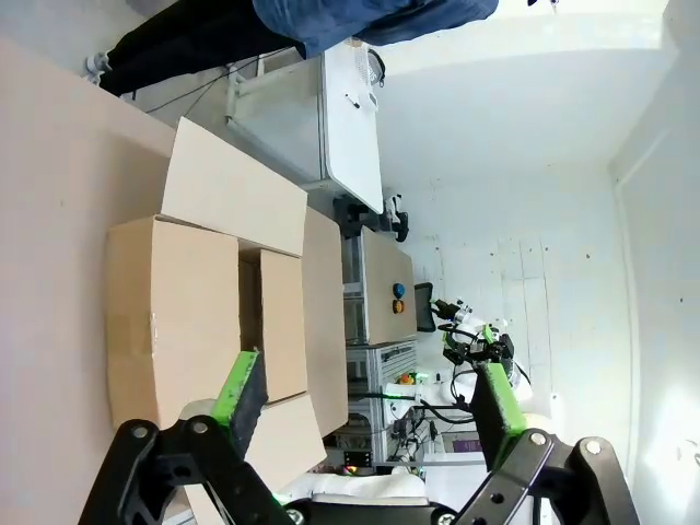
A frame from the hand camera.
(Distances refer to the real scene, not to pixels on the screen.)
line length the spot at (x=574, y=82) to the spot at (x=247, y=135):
1.94m
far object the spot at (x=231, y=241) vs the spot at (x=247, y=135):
the spot at (x=247, y=135)
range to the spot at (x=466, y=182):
3.26m
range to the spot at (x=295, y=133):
1.85m
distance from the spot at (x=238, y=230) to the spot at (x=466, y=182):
3.03m
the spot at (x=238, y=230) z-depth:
0.55m
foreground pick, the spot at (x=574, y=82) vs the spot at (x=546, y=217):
the spot at (x=574, y=82)
